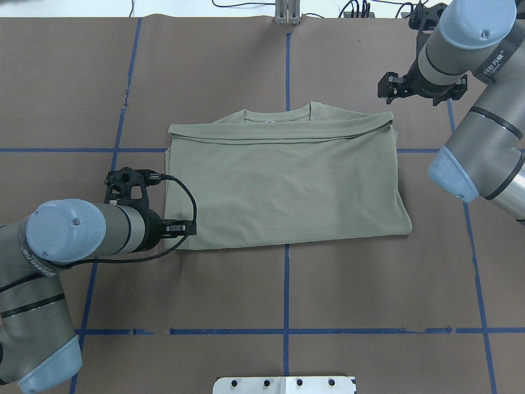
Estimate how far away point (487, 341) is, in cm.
75.8
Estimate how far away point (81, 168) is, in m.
0.883
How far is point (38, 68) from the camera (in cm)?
97.5
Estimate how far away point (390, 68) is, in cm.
98.5
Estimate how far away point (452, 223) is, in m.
0.840
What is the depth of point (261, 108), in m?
0.938
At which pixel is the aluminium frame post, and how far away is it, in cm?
(287, 11), 99.0 cm
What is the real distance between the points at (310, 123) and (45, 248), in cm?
60.5
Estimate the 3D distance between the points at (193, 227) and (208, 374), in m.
0.281
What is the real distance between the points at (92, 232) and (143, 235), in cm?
11.6
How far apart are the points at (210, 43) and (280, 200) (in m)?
0.488
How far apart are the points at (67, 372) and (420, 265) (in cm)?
64.6
